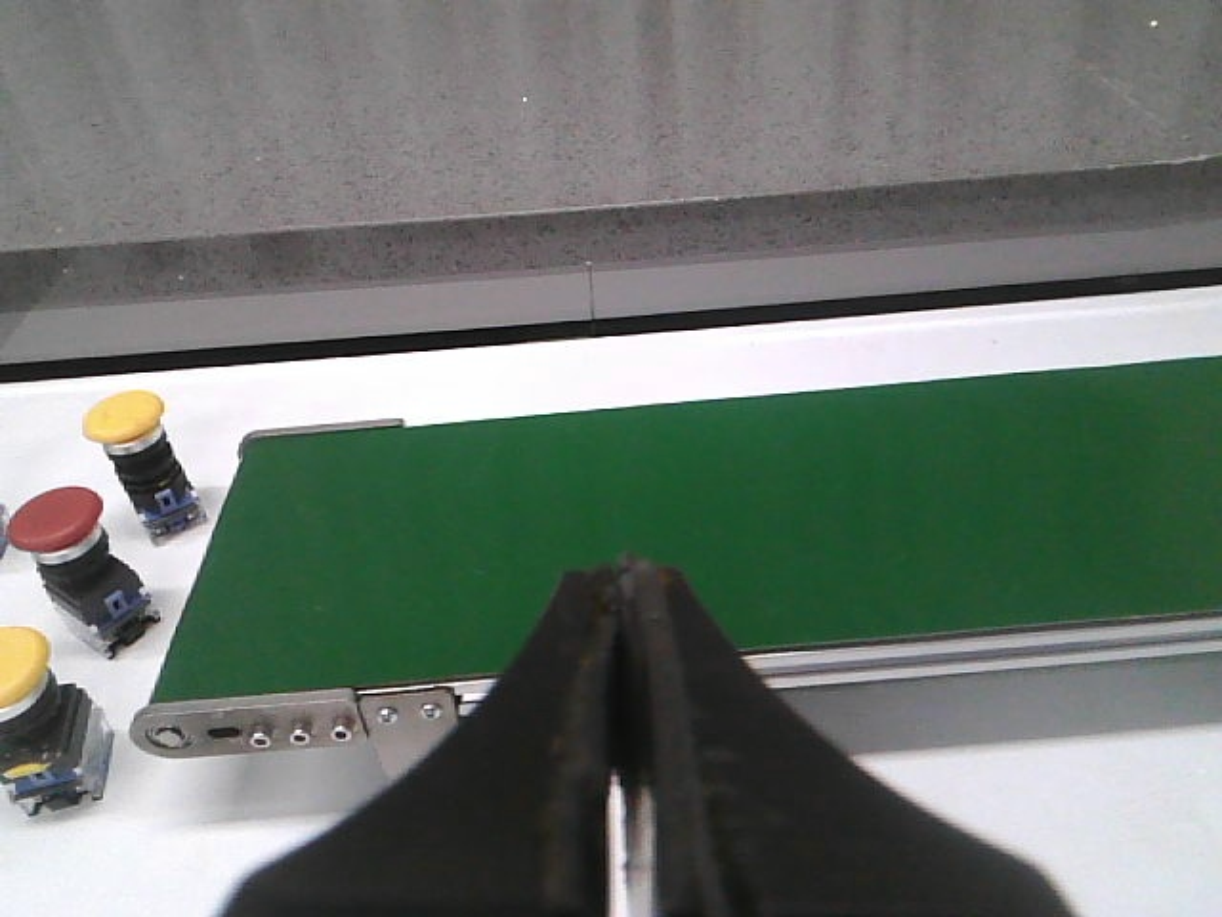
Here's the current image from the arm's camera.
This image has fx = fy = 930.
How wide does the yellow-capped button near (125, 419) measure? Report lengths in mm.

That'd be about 36 mm.

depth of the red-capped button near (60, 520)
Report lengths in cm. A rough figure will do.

Close to 40 cm.

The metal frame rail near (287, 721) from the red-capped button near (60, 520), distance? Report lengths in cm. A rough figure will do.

Somewhere around 15 cm.

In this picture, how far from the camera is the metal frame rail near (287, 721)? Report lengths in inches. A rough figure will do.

About 13 in.

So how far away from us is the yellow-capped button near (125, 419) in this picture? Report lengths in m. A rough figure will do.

Estimated at 0.46 m.

